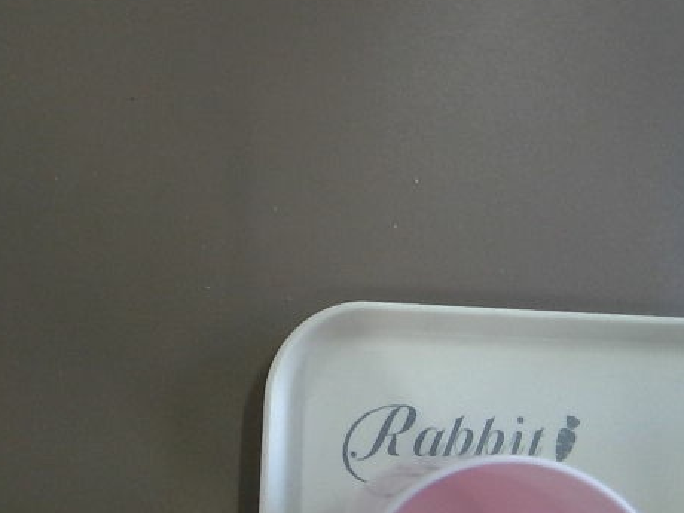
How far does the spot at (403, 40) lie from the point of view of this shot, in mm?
281
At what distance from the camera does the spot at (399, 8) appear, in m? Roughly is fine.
0.28
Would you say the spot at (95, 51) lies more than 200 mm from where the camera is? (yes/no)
Yes.
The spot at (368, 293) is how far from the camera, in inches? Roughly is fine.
10
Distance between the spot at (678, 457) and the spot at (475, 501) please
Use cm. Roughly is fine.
9
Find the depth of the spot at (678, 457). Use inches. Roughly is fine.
10
